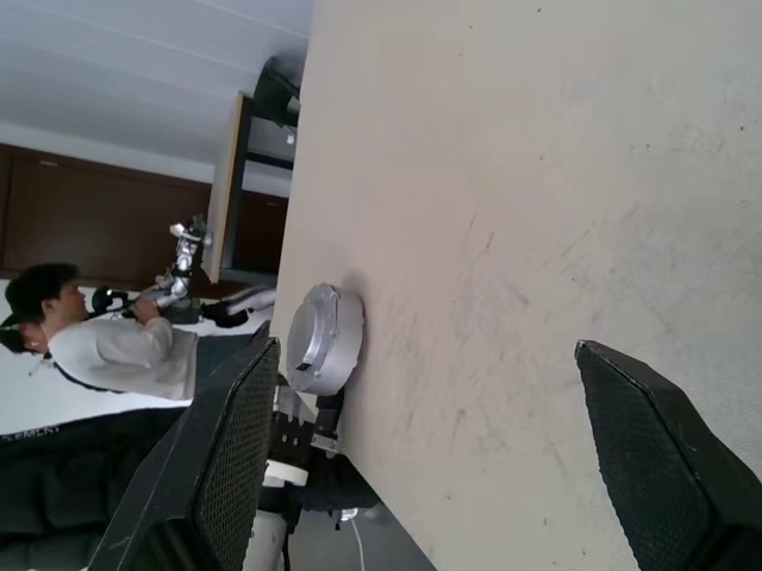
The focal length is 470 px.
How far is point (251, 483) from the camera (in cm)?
8.1
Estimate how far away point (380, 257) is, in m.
0.342
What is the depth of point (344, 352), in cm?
35.9
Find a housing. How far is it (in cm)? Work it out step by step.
Location: (318, 338)
Edge pixels: (310, 394), (339, 288)
Size in the image = √((339 − 310)² + (394 − 288)²) = 110 px
Actual size ≈ 8.8 cm
Depth = focal length × actual size ÷ size in the image = 470 × 8.8 ÷ 110 = 37.6 cm
